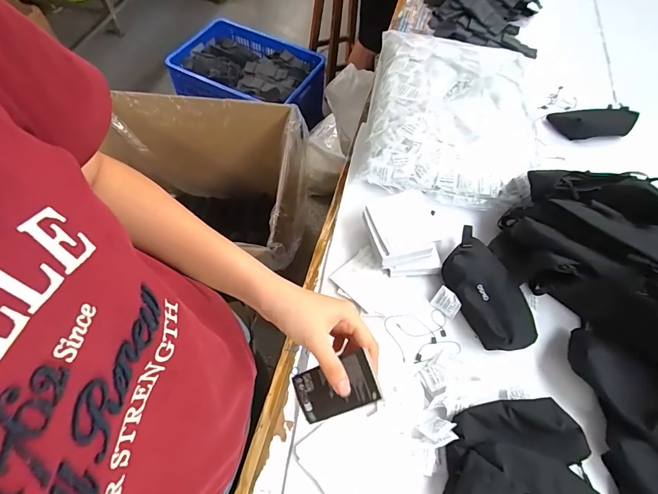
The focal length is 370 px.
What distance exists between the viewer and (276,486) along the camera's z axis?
478mm

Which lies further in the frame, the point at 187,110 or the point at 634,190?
the point at 187,110

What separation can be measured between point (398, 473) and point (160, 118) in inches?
43.75

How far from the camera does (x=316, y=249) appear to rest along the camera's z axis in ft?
2.183

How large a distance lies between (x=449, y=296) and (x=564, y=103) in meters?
0.728

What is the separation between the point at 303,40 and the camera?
2386mm

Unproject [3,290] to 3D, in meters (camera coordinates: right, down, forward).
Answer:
(-0.132, 0.018, 0.148)

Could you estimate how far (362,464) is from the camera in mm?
489

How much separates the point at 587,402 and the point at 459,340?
0.660 feet

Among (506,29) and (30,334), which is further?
(506,29)

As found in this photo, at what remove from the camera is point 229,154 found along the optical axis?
1.172 metres

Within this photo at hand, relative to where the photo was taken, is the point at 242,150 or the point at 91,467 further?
the point at 242,150

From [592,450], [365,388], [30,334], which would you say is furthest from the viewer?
[592,450]

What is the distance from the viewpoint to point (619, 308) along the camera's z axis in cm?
57.3

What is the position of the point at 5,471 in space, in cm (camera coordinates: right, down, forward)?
(-12.8, 8.9, 14.5)

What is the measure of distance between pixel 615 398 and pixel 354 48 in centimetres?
204.4

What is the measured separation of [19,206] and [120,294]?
5.9 cm

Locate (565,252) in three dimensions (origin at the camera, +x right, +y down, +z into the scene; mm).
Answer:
(356, 8, 552)

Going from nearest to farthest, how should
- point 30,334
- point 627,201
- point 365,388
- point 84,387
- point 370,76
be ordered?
point 30,334 < point 84,387 < point 365,388 < point 627,201 < point 370,76

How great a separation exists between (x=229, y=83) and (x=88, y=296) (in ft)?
5.437

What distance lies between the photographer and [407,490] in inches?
19.02

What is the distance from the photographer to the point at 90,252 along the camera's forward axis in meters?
0.177

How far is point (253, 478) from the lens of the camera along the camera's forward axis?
18.82 inches
